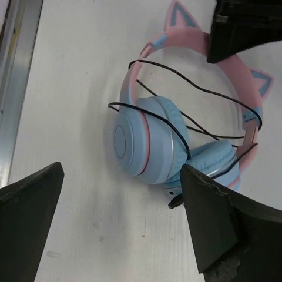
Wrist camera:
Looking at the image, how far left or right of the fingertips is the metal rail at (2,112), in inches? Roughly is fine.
6 in to the left

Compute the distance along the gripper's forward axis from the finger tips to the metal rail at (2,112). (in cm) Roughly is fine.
11 cm

